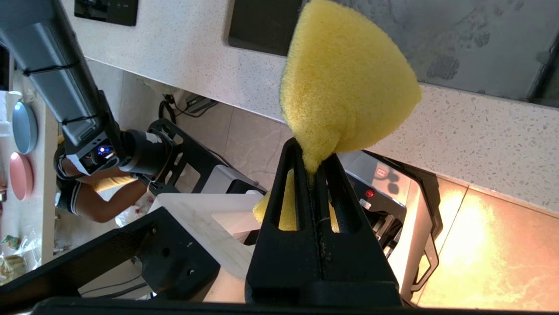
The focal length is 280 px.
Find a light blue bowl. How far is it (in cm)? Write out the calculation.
Location: (24, 127)
Edges: (21, 101), (29, 153)
Apparent span = sqrt((29 - 21)^2 + (153 - 101)^2) = 53 px
Physical span: about 19.5 cm
Distance from the camera = focal length * physical span / apparent span = 280 * 19.5 / 53 = 103.0 cm
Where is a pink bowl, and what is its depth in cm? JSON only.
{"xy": [19, 175], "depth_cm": 111.4}
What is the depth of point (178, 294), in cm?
23.1
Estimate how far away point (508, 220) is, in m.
1.004
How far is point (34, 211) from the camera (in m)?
1.143
